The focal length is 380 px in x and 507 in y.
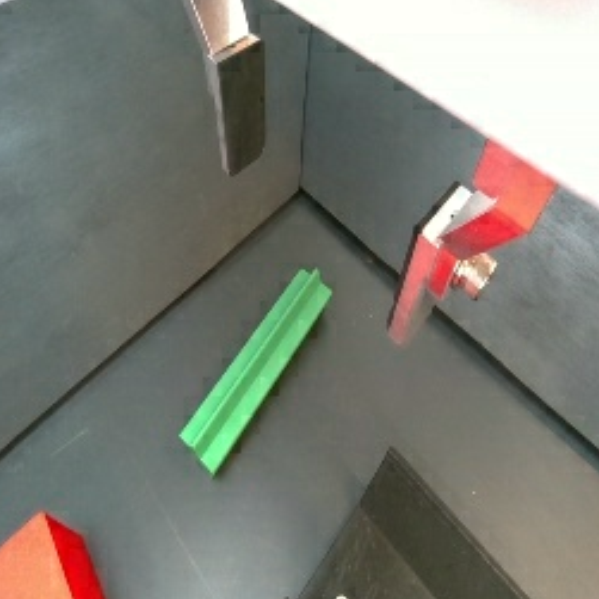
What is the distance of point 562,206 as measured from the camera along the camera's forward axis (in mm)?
293

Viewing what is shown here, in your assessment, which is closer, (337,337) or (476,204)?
(476,204)

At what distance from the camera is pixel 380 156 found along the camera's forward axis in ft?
1.20

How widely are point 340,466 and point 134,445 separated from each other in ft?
0.52

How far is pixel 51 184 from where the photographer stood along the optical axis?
0.938ft

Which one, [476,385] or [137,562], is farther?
[476,385]

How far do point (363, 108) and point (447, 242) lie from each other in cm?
30.1

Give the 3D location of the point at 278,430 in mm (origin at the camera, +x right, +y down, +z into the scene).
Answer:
(-17, 77, 293)

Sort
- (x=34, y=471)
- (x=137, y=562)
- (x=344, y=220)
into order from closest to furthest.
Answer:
(x=137, y=562)
(x=34, y=471)
(x=344, y=220)

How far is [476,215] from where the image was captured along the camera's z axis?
97 mm

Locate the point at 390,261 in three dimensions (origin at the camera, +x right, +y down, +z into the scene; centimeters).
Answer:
(8.6, -2.7, 35.9)

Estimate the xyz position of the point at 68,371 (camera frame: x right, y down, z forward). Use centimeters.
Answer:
(-18.7, 4.4, 29.6)

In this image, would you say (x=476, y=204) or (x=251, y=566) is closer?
(x=476, y=204)

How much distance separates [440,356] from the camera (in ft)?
1.07

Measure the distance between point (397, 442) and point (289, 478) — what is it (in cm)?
8.6

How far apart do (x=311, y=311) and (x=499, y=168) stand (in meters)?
0.23

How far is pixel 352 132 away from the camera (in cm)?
38.0

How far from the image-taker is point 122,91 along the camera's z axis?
0.31m

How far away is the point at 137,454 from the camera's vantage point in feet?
0.93

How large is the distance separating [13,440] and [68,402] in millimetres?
42

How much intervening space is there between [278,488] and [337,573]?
0.196 feet

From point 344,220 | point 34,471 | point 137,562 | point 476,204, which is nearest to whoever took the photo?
point 476,204

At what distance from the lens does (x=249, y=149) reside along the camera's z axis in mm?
144
